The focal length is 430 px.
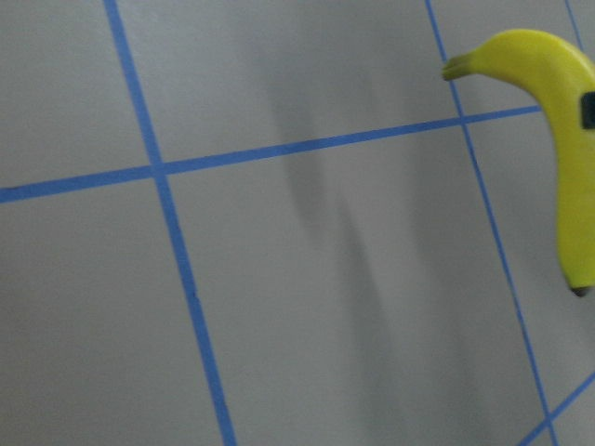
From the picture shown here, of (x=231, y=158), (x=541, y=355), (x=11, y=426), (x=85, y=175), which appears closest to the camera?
(x=11, y=426)

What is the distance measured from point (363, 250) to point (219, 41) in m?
0.238

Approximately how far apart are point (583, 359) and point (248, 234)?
0.537m

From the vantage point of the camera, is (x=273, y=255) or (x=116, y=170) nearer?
(x=116, y=170)

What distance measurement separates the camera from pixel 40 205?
29.3cm

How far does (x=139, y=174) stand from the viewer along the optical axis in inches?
13.02

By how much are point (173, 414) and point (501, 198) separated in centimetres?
47.2

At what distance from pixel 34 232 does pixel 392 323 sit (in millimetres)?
323

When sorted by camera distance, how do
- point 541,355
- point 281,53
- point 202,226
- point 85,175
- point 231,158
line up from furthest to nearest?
point 541,355 > point 281,53 > point 231,158 > point 202,226 > point 85,175

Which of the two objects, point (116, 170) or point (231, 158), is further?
point (231, 158)

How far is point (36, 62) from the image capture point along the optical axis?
30.7 cm

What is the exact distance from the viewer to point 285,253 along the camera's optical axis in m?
0.385

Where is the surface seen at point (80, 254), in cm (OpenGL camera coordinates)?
(-15.1, -2.0, -30.0)

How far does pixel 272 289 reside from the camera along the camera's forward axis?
1.220ft

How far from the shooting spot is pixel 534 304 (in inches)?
22.31

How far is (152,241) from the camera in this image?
0.327 meters

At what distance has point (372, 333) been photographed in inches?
16.55

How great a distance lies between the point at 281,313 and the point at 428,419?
0.202 metres

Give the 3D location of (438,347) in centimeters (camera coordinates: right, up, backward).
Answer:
(15.1, -13.2, -46.4)

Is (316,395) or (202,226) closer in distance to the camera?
(202,226)

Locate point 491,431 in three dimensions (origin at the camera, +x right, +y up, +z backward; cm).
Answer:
(21.9, -23.3, -48.5)

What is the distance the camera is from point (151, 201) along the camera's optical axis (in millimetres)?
332

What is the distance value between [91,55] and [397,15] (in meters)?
0.361
